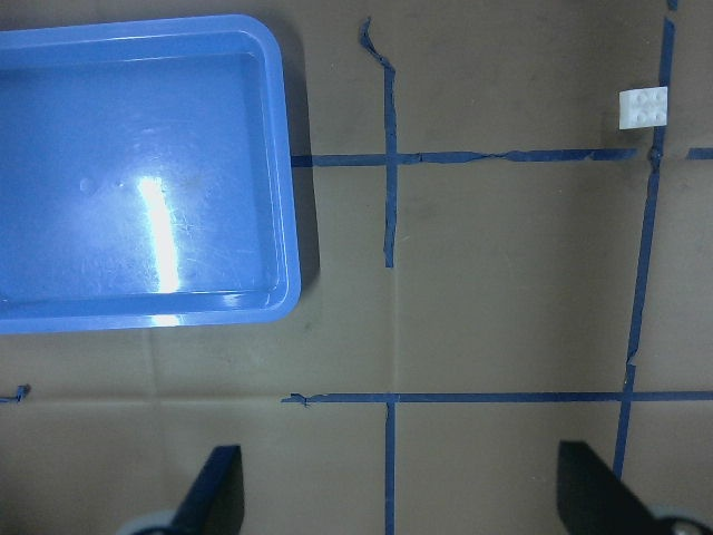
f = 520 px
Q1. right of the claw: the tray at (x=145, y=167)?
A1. No.

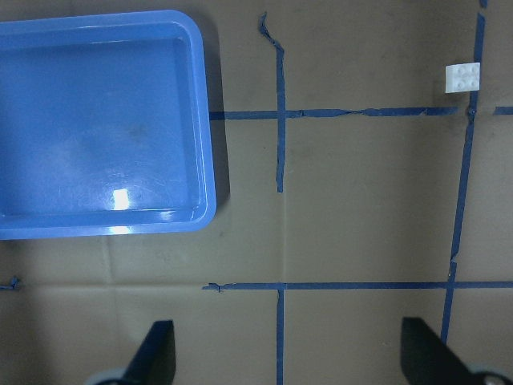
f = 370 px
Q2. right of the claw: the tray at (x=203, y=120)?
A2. No.

